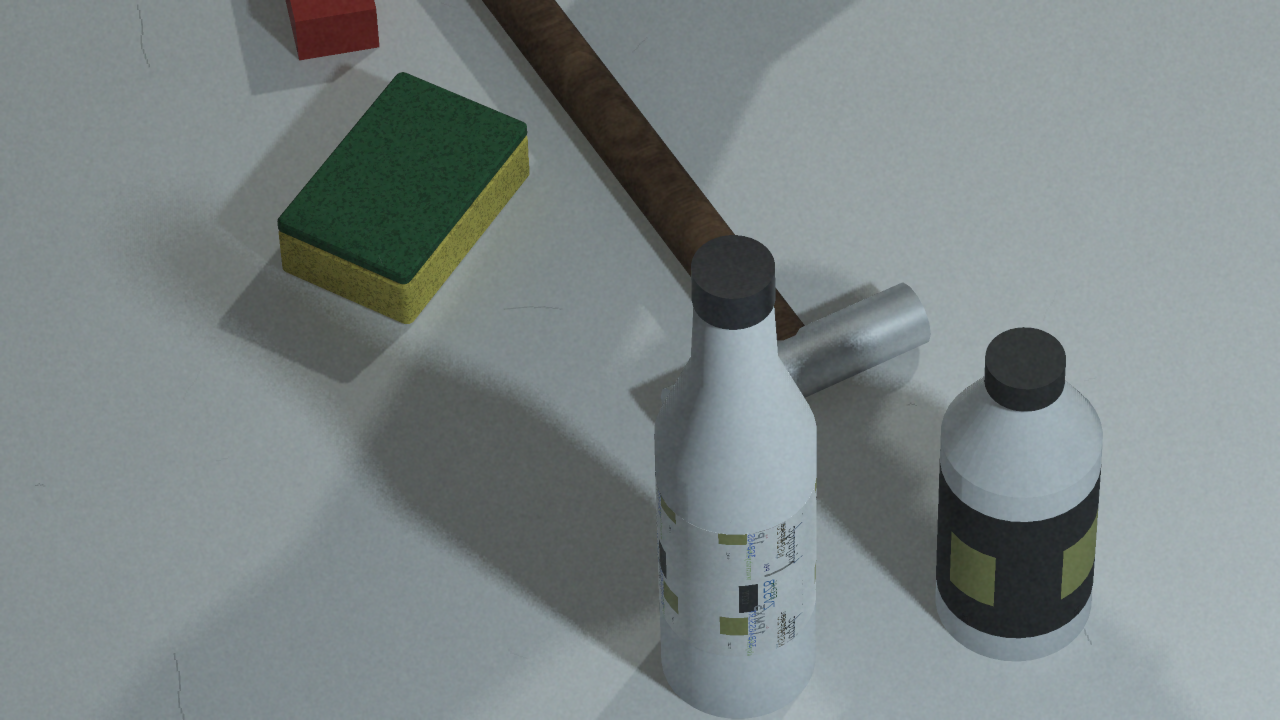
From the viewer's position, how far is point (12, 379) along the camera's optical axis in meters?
2.19

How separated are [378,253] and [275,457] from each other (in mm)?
95

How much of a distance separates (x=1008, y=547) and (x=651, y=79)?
346 millimetres

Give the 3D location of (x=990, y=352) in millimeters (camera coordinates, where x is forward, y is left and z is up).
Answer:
(1999, -130, 3)

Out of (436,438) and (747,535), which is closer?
(747,535)

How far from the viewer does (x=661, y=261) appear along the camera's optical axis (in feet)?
7.30

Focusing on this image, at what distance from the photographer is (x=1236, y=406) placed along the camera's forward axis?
216.9cm

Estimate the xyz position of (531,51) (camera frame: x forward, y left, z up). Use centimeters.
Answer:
(227.8, 4.6, 13.0)

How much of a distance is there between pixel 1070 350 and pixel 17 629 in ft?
1.44

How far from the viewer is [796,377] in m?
2.16

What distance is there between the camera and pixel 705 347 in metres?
1.93

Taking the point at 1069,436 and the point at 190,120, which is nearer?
the point at 1069,436

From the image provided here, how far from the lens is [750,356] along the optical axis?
193.3 cm

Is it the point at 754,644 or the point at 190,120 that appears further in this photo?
the point at 190,120

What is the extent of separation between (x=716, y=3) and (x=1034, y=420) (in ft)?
1.25

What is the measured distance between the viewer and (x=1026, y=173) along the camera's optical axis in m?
2.25

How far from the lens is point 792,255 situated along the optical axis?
2.23 metres

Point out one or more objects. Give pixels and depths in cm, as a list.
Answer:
- hammer [688,207]: 221.0 cm
- sponge [404,197]: 220.8 cm
